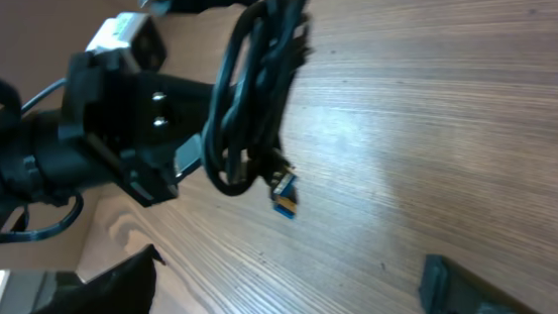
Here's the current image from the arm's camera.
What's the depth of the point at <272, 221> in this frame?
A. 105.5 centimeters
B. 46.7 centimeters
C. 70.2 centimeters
B
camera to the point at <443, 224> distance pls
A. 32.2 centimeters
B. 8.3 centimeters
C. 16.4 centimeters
A
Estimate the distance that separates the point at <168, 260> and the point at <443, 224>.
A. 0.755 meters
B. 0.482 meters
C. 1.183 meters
B
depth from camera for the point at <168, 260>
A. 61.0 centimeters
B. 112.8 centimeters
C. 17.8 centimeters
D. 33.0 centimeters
A
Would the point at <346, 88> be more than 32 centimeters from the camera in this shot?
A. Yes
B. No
A
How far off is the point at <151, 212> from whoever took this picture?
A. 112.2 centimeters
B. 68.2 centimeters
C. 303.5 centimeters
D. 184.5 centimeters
B
